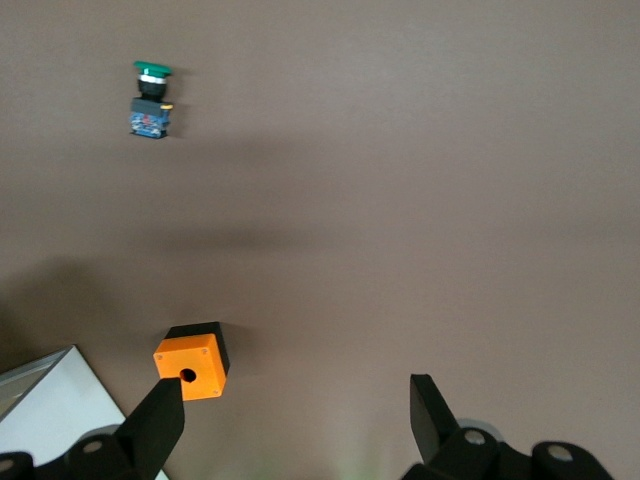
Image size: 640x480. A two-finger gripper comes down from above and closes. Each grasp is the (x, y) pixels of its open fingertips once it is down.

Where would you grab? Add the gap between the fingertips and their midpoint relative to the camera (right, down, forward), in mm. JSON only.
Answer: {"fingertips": [[130, 96], [182, 107]], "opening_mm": 59, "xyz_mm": [-191, -161, 443]}

